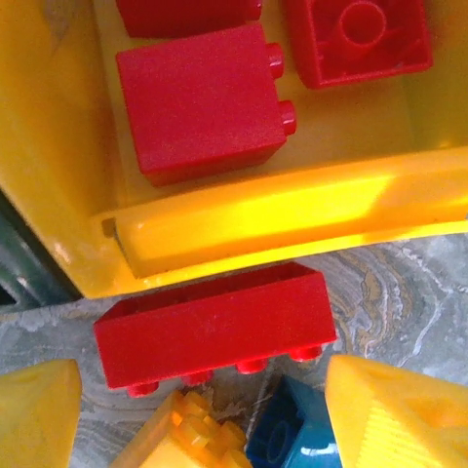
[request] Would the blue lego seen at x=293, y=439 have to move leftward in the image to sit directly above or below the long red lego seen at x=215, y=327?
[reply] yes
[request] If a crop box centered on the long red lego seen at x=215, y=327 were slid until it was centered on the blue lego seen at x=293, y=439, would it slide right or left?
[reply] right
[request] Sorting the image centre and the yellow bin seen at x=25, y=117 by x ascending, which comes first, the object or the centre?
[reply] the object
